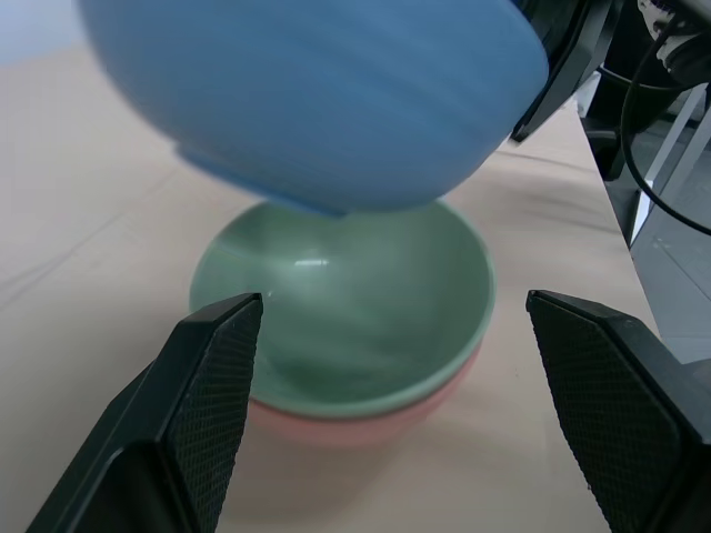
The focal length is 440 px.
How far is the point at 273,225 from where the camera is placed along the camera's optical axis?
9.44 inches

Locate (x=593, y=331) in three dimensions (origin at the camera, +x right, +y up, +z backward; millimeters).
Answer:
(41, -11, -75)

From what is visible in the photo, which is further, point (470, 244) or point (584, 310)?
point (470, 244)

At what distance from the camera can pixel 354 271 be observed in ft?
0.821

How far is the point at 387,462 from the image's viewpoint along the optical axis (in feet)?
0.670

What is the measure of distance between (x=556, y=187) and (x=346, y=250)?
28.2 cm

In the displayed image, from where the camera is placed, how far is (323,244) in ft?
0.825

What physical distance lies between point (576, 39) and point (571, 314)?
3.75 inches

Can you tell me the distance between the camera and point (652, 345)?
0.068m

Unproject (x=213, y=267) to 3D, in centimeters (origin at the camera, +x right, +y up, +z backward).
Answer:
(-6.8, 0.1, -21.0)

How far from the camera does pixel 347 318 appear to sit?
238 mm

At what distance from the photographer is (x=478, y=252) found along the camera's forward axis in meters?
0.205

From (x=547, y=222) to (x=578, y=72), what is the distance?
26.8 cm

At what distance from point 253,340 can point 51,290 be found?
269mm

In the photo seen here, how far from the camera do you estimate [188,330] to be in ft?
0.244

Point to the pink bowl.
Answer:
(333,428)

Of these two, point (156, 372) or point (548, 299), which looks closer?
point (156, 372)

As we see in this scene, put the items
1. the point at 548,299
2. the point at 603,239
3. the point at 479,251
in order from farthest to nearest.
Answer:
the point at 603,239
the point at 479,251
the point at 548,299

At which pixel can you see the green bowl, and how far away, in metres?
(344, 311), 0.240 metres
